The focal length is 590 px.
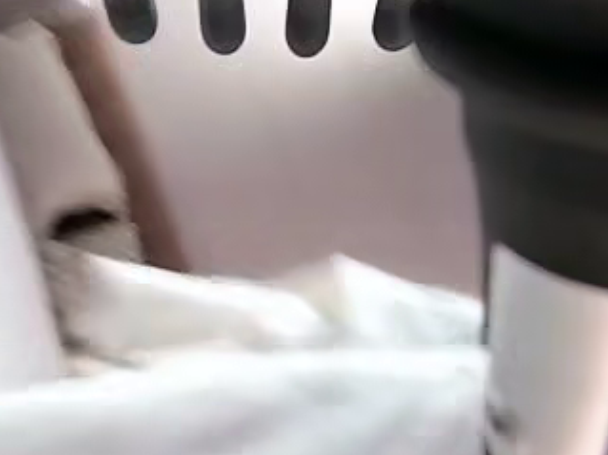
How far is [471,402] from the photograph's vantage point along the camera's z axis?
0.481 feet

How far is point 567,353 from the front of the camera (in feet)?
0.28

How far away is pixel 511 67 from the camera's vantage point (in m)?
0.06

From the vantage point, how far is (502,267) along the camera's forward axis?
0.270 feet

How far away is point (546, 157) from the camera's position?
0.07m

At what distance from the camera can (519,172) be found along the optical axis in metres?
0.07

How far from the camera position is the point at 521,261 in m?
0.08

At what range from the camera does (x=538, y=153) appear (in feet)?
0.22

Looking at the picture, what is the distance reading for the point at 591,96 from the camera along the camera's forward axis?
5.9 centimetres
